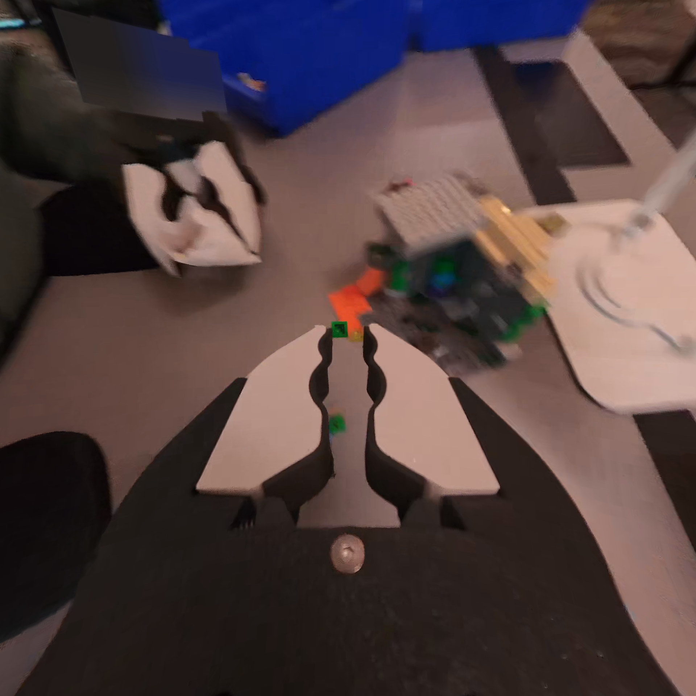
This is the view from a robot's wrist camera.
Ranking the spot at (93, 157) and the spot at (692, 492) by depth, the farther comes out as the spot at (93, 157).
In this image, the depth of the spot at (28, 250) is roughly 11.6 in.
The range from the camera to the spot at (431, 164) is 14.7 in.
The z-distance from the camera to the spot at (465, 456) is 2.8 in.
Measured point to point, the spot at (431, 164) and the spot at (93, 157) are 15.8 in apart.
